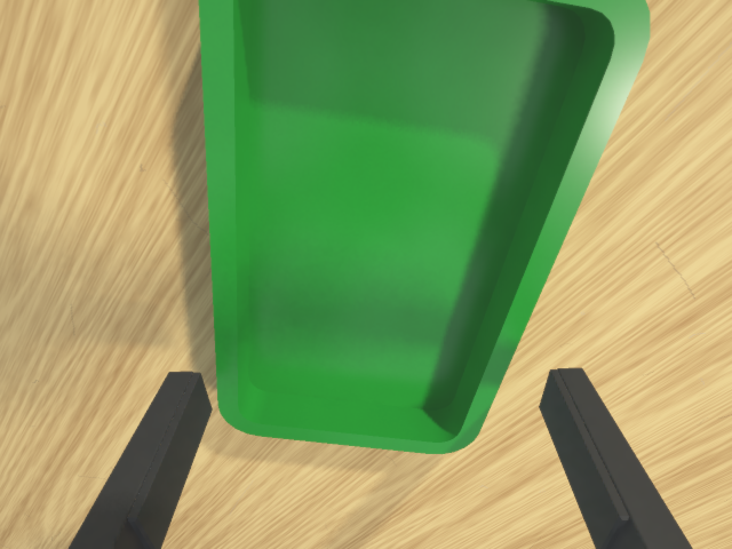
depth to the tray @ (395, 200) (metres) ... 0.11
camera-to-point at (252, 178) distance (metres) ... 0.11
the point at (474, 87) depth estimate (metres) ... 0.10
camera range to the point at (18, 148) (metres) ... 0.11
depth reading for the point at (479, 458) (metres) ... 0.17
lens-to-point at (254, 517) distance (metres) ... 0.20
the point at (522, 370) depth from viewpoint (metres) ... 0.15
